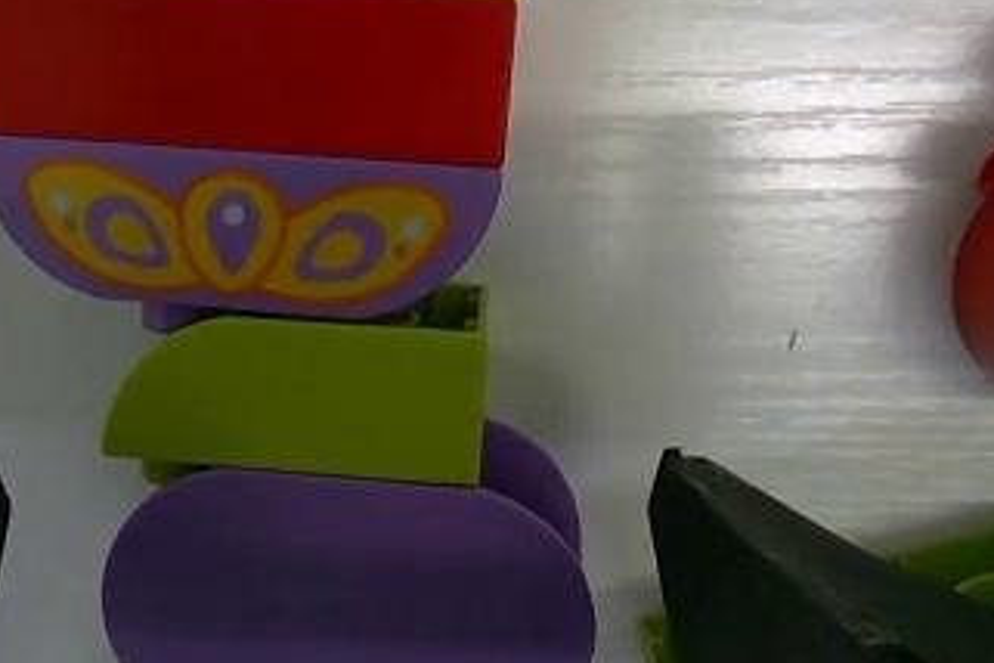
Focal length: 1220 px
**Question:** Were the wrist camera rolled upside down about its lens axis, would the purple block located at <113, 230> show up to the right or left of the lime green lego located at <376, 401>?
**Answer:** Right

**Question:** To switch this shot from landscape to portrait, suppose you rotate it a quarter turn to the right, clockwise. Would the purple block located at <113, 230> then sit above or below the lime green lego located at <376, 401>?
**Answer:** Above

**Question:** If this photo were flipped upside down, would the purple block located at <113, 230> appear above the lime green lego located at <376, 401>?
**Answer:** No

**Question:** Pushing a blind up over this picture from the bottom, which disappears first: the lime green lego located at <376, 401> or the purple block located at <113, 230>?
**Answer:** The lime green lego

